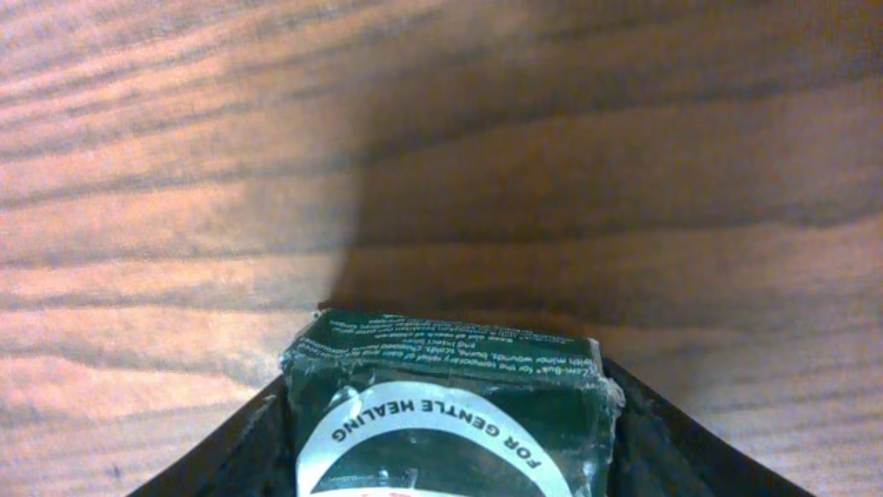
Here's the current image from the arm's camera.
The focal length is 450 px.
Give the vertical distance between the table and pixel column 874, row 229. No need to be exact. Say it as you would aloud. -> zero inches
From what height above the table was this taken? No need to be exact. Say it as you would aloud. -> four inches
